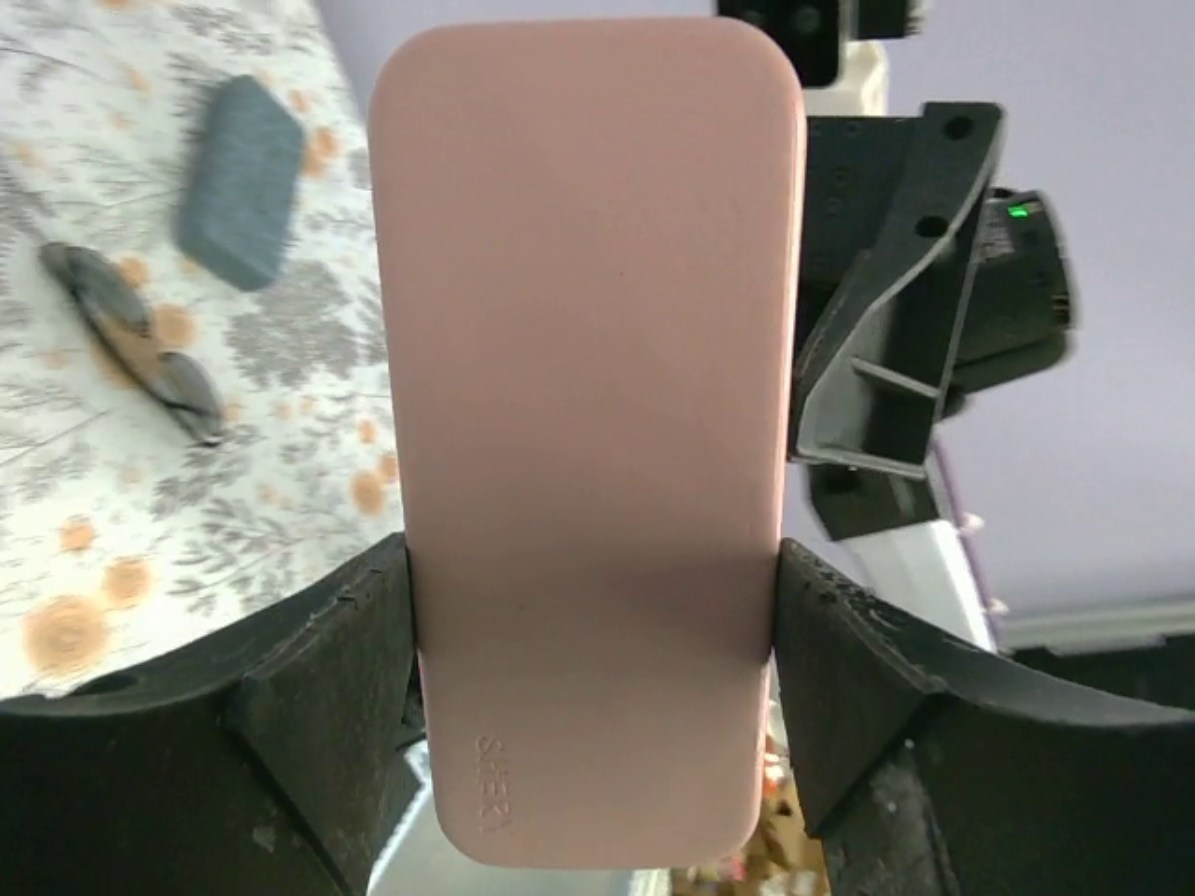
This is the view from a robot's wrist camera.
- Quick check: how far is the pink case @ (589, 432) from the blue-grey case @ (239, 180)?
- 19.8 inches
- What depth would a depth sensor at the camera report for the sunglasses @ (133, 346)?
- 17.7 inches
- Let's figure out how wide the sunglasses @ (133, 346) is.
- 1.3 inches
